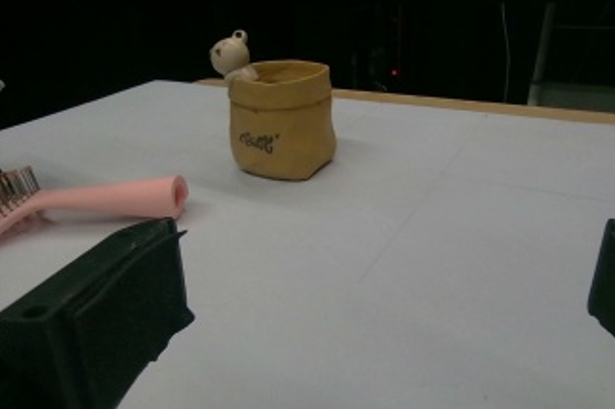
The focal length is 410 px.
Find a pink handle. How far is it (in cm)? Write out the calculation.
Location: (143, 196)
Opposite edges: (33, 196), (185, 196)
Span in pixels = 185 − 33 = 152 px
Physical span ≈ 10.1 cm
Distance from the camera = focal length × physical span ÷ span in pixels = 410 × 10.1 ÷ 152 = 27.2 cm
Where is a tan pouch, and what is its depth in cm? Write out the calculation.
Location: (280, 113)
Opposite edges: (230, 122), (331, 118)
Span in pixels = √((331 − 230)² + (122 − 118)²) = 101 px
Physical span ≈ 7.7 cm
Distance from the camera = focal length × physical span ÷ span in pixels = 410 × 7.7 ÷ 101 = 31.3 cm
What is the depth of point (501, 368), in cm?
16.9
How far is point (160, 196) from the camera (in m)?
0.269
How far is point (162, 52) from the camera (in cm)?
137.4
